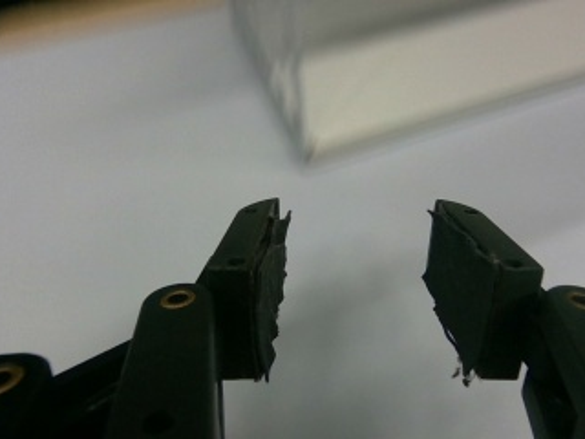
Does the camera see the surface at column 494, row 90 at a greater distance than the surface at column 319, row 388?
yes
How far does the camera sit from the surface at column 101, row 231 in centimeters? Digits only.
22.0
If I'm looking through this camera, how far away is the surface at column 487, row 205 in centimeters? Digits only.
20.3
